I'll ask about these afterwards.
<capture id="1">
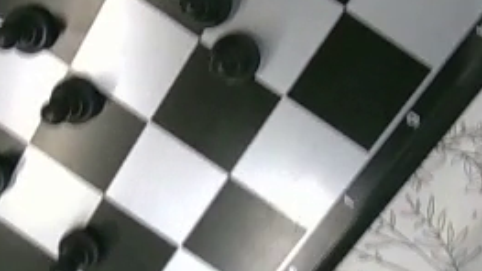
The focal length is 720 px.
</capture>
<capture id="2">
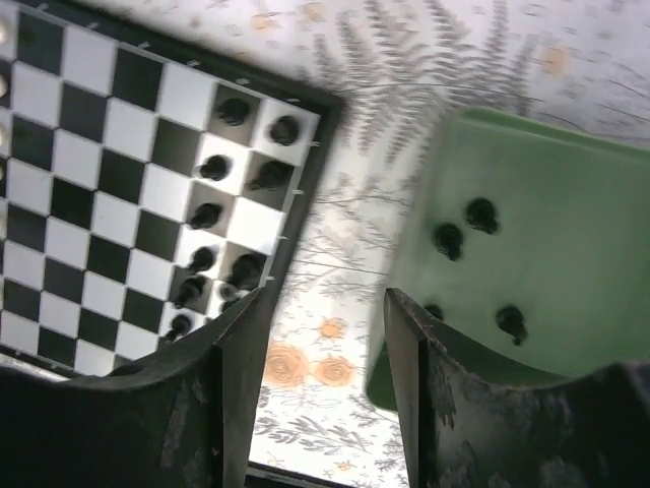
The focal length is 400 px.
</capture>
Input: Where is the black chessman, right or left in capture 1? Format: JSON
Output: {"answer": "left"}
